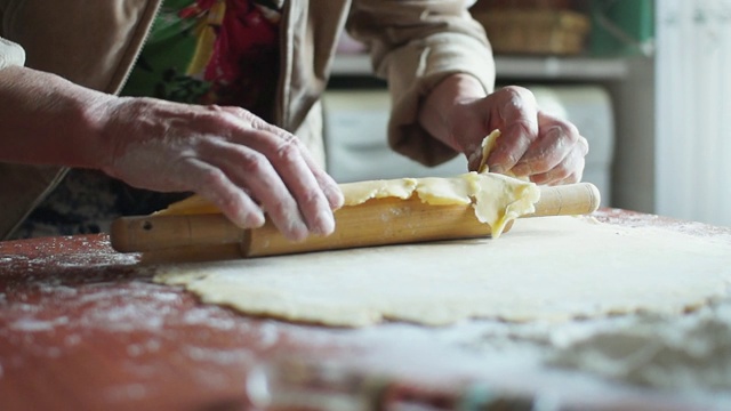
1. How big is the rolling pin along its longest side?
14.2 inches.
